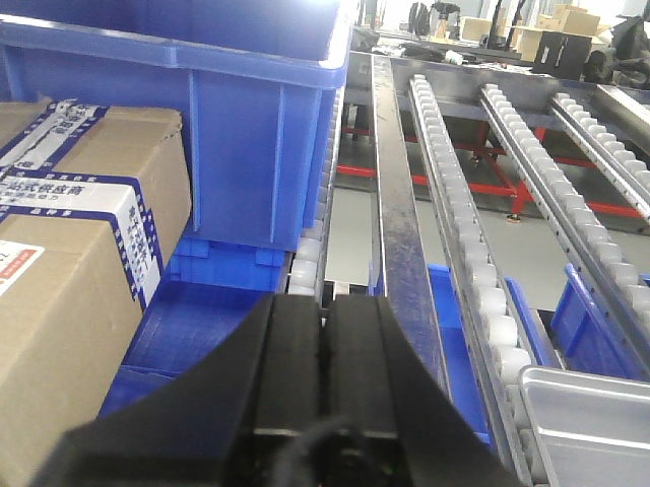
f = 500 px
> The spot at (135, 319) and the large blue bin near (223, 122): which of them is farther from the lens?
large blue bin near (223, 122)
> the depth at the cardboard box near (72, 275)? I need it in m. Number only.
0.243
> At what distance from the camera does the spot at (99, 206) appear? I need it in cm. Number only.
28.7
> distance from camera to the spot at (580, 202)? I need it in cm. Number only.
61.2
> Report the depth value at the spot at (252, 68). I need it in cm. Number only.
33.6
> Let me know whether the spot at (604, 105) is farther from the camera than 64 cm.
Yes
